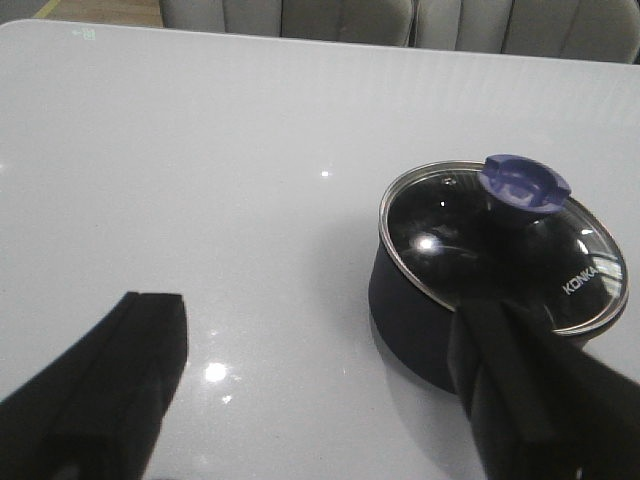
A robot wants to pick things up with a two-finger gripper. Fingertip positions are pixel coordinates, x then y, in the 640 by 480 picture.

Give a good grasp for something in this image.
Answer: [[446, 192], [575, 232]]

